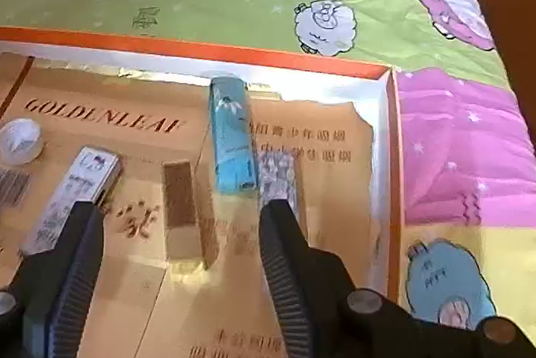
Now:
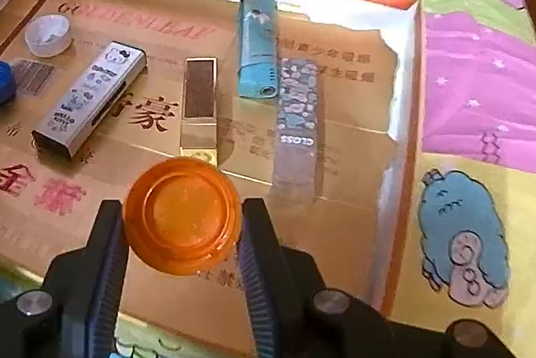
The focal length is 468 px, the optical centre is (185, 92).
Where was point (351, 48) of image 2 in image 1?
[325, 126]
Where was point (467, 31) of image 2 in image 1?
[440, 88]
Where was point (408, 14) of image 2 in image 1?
[380, 83]
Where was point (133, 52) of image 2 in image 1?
[108, 158]
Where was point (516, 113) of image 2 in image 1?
[494, 168]
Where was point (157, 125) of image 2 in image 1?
[141, 232]
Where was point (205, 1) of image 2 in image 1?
[174, 88]
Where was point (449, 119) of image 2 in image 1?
[429, 186]
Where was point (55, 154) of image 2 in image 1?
hidden
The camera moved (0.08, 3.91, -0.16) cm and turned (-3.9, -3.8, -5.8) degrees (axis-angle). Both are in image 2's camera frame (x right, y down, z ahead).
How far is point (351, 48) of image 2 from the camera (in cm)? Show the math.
In image 1: (325, 126)
Lens distortion: too large to triangulate
Estimated depth: about 27.9 cm
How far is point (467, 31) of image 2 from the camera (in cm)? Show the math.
In image 1: (440, 88)
Lens distortion: too large to triangulate
Estimated depth: about 28.7 cm
